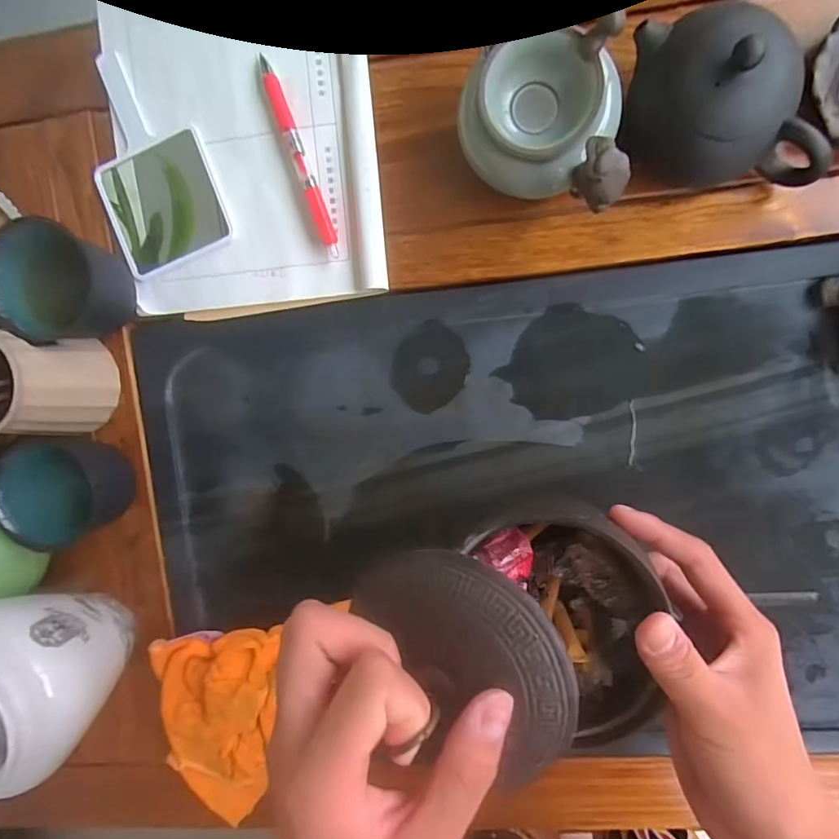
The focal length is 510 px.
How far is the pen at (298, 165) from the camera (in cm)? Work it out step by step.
Edges: (258, 55), (336, 257)
Real span parallel to the image plane ≈ 15.1 cm
Span in the image = √((336 − 258)² + (257 − 55)²) = 217 px
Depth = focal length × real span / span in the image = 510 × 15.1 / 217 = 35.5 cm
